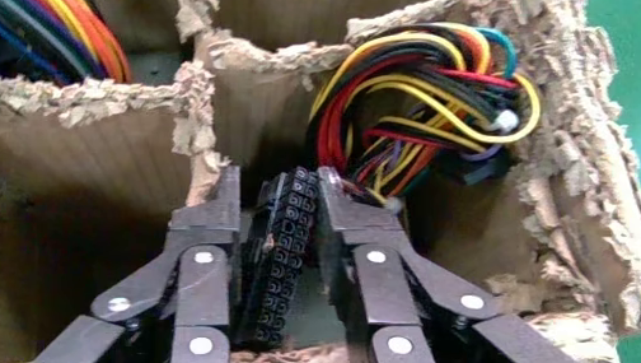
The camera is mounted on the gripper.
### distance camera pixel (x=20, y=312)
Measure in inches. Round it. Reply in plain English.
The z-distance from the camera to pixel (x=20, y=312) is 9 inches.

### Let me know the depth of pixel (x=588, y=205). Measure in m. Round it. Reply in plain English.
Along the camera's viewing axis, pixel (x=588, y=205) is 0.15 metres out.

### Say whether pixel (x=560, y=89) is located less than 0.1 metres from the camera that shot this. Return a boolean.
False

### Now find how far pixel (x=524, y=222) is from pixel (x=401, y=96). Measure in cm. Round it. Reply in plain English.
Pixel (x=401, y=96) and pixel (x=524, y=222) are 5 centimetres apart.

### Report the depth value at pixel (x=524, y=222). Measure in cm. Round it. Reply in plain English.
The distance from the camera to pixel (x=524, y=222) is 16 centimetres.

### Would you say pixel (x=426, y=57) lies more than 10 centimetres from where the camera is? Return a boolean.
True

